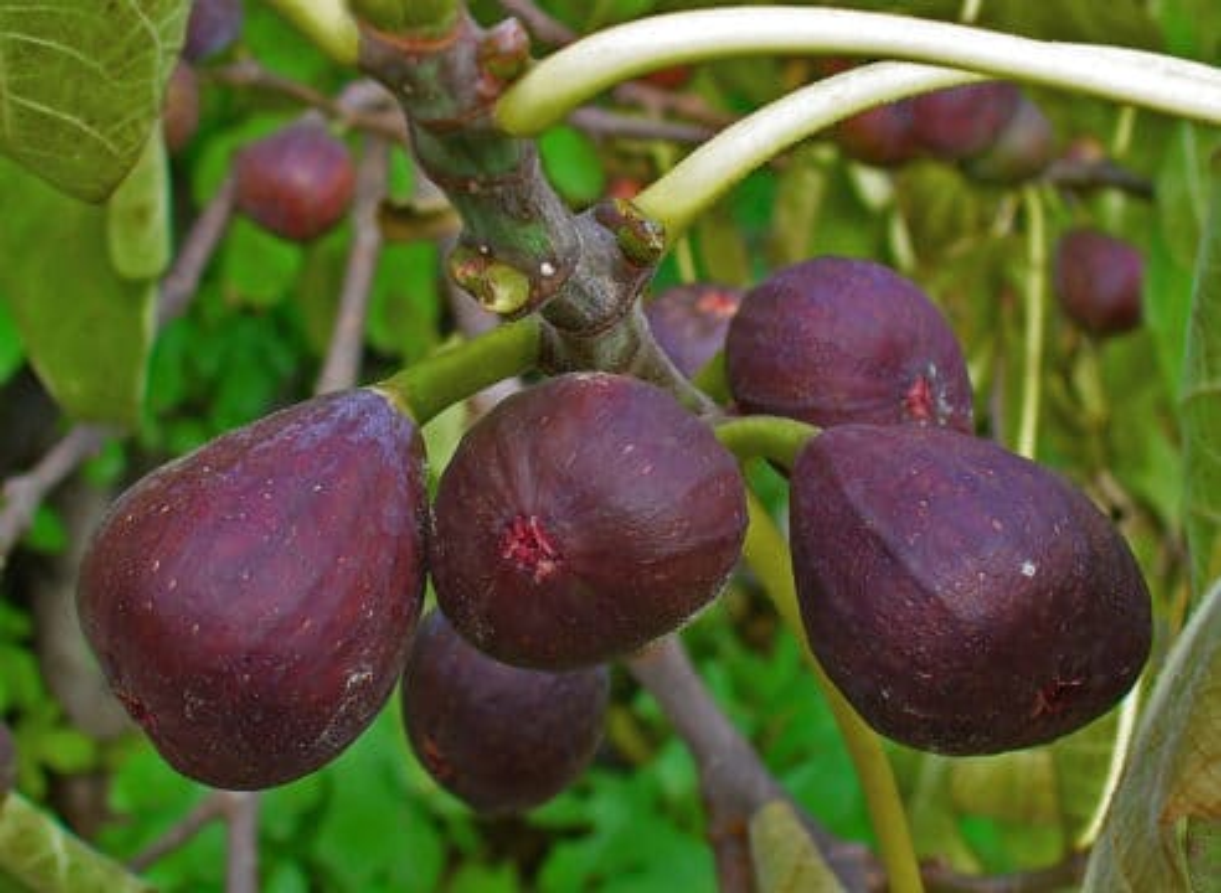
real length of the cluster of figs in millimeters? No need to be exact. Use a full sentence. The length of the cluster of figs is about 137 millimetres.
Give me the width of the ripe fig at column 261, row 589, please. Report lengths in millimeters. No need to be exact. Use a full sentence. Width-wise, the ripe fig at column 261, row 589 comes in at 43 millimetres.
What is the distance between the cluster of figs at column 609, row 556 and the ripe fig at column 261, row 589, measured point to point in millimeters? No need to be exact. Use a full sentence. The ripe fig at column 261, row 589 lies at a distance from the cluster of figs at column 609, row 556 of about 45 millimetres.
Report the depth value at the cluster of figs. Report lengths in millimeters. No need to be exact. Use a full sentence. In camera coordinates, the cluster of figs has a depth of 357 millimetres.
